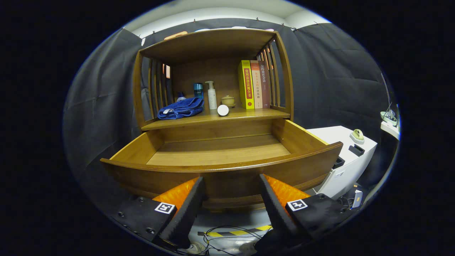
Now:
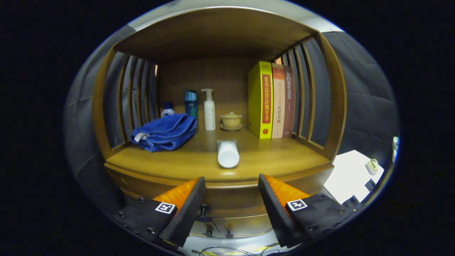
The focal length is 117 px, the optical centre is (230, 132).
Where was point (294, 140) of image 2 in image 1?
[270, 109]
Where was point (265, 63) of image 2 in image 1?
[245, 61]
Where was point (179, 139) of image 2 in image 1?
[194, 109]
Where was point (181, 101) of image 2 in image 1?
[191, 91]
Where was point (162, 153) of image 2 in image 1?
[183, 119]
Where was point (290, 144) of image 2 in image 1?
[265, 110]
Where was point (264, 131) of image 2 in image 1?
[249, 104]
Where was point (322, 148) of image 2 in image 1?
[284, 108]
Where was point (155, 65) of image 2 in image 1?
[169, 67]
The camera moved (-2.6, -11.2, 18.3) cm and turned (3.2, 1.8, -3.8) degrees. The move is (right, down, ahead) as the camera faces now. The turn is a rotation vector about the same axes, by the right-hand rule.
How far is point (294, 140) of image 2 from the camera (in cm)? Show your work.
Same point in image 1: (270, 109)
Lens distortion: too large to triangulate
Estimated depth: about 31.9 cm
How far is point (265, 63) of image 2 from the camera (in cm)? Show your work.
Same point in image 1: (245, 61)
Lens distortion: too large to triangulate
Estimated depth: about 28.3 cm
